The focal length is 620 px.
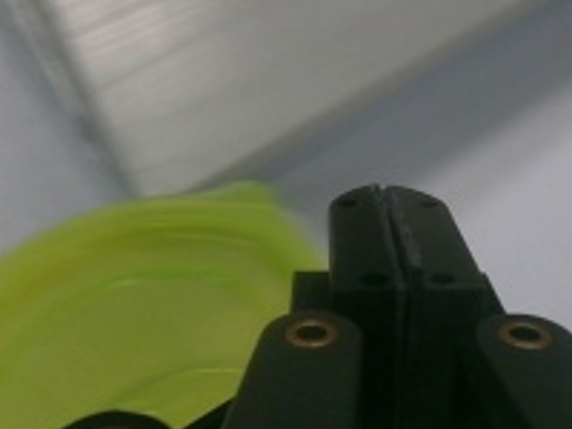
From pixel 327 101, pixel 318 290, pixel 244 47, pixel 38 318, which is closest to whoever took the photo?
pixel 318 290

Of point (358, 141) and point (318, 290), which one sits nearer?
point (318, 290)

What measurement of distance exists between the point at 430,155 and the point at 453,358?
160 millimetres

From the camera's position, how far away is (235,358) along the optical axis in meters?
0.182

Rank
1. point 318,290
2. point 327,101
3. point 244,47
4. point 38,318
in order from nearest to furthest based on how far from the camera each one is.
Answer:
1. point 318,290
2. point 38,318
3. point 327,101
4. point 244,47

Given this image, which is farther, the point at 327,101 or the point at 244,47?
the point at 244,47

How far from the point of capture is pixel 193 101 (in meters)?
0.239

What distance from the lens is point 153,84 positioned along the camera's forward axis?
246mm

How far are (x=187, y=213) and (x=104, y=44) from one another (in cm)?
14.1

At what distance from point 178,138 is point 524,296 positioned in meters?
0.131

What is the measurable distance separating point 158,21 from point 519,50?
15.2cm

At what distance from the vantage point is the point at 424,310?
0.082 metres

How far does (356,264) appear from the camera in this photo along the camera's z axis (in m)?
0.091

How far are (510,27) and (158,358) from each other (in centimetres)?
20.2

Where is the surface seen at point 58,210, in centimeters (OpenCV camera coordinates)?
(-8.2, -0.1, 23.4)

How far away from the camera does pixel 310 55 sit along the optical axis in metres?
0.248

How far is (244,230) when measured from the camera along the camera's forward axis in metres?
0.147

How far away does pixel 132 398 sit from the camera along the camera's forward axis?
0.184 metres

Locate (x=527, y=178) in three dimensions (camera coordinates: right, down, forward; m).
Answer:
(0.089, -0.013, 0.224)

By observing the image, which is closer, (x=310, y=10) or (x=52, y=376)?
(x=52, y=376)

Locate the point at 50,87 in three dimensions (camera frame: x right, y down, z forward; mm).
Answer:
(-97, -52, 271)

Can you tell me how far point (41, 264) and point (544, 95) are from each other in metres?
0.198

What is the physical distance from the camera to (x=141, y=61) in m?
0.255
